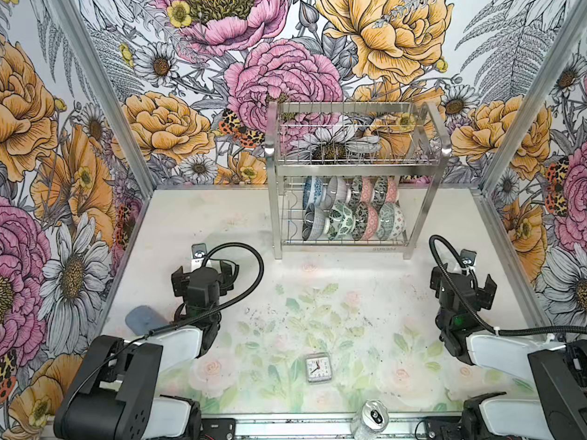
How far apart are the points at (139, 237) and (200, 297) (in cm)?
51.0
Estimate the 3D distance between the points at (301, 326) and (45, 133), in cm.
73.4
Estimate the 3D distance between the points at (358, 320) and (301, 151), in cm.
55.6
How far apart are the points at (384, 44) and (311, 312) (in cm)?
72.0
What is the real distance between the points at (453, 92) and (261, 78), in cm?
54.4
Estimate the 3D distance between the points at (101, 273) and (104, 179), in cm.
26.0
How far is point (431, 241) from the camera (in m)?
0.682
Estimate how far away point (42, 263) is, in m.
0.755
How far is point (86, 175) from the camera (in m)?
0.912
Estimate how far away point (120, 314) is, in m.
0.916
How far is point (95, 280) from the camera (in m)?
0.951
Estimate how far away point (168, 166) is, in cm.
119.7
